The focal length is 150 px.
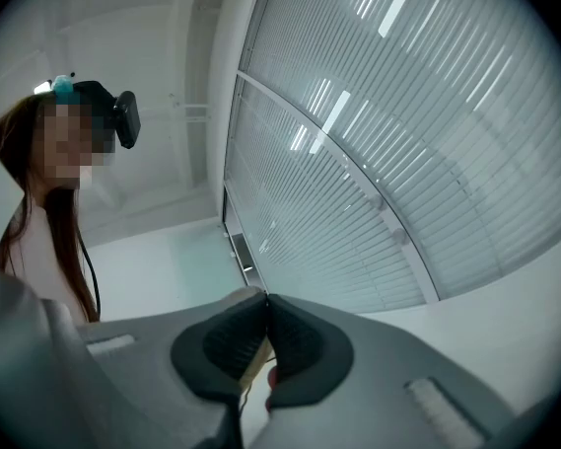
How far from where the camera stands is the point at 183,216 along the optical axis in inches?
96.86

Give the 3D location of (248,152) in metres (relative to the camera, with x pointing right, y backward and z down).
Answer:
(-0.224, -0.991, -0.523)

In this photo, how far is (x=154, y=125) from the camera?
4.741ft

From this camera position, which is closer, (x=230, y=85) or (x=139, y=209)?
(x=230, y=85)

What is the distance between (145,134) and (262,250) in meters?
2.42

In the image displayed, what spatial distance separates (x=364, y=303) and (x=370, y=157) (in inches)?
18.45

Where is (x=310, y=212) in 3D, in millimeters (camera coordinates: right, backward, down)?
(123, -608, -48)

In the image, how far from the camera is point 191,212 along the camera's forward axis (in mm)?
2555

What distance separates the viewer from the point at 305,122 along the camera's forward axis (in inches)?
18.49

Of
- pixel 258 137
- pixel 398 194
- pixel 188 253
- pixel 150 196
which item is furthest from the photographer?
pixel 150 196

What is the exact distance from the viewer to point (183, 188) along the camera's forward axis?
8.857ft

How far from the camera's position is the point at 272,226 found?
92.6 cm

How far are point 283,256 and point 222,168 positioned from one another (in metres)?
1.24

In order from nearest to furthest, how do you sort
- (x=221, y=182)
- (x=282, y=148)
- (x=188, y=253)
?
(x=282, y=148) < (x=221, y=182) < (x=188, y=253)

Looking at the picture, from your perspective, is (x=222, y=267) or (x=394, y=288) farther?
(x=222, y=267)

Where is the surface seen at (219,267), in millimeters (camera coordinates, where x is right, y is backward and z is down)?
(-940, -2143, 682)

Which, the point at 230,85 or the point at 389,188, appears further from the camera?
the point at 230,85

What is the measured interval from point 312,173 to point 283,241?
17.19 inches

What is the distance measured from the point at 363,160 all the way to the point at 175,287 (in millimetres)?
2485

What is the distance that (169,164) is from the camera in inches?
84.85

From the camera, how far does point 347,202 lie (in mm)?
448

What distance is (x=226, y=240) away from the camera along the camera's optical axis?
2403 mm

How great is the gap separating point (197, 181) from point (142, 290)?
2.33 meters
